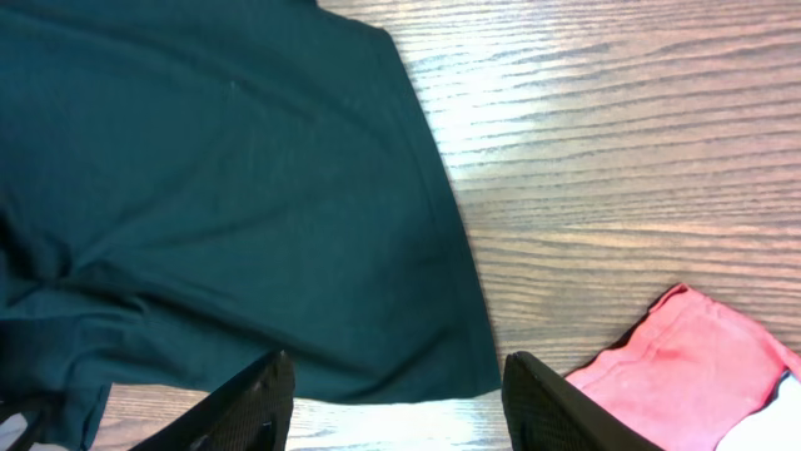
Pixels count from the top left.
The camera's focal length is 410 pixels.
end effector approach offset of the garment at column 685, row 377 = 0.14 meters.
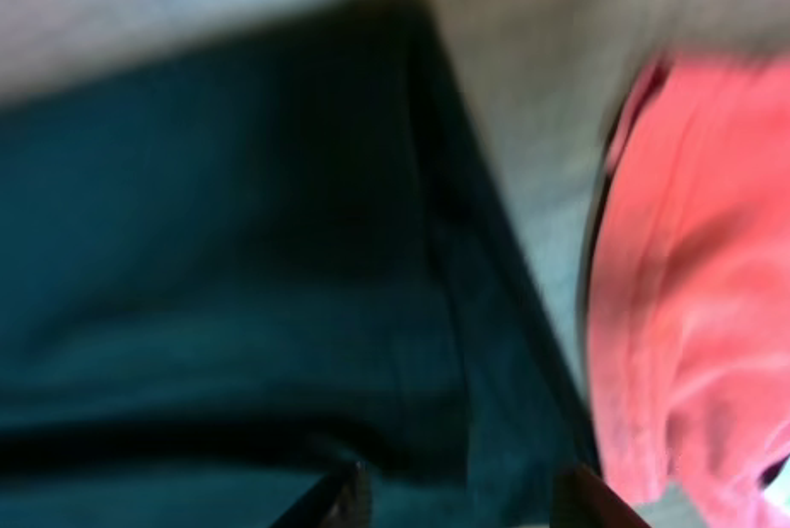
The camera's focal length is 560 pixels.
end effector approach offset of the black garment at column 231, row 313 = 0.07 meters.
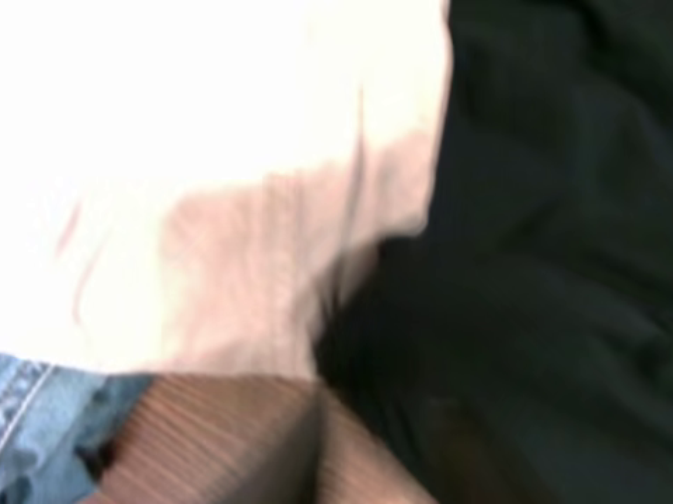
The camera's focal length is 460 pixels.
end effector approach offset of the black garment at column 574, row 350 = 0.09 meters.
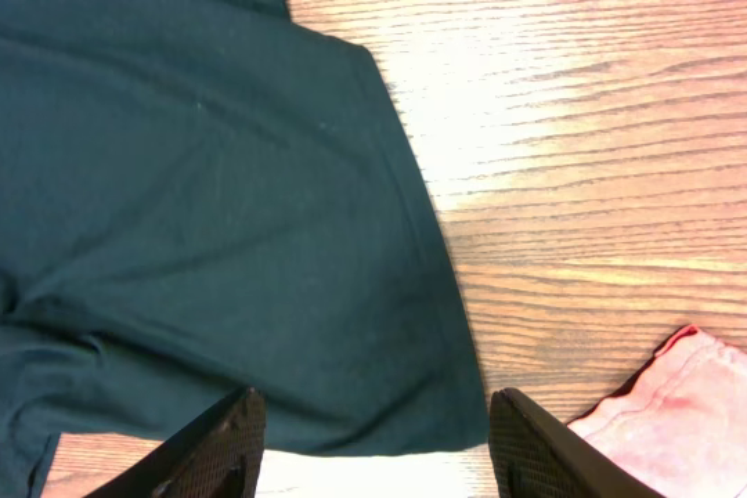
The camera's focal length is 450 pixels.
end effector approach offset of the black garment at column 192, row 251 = 0.21 meters.
